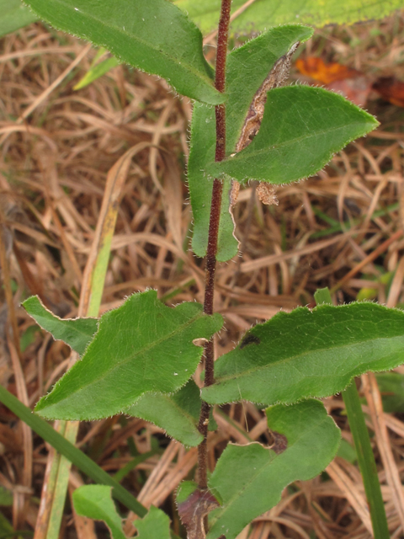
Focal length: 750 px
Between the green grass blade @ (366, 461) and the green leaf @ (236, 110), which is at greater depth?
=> The green grass blade
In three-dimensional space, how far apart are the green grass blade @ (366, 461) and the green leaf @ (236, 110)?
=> Around 3.9 inches
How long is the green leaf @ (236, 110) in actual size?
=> Around 2.1 inches
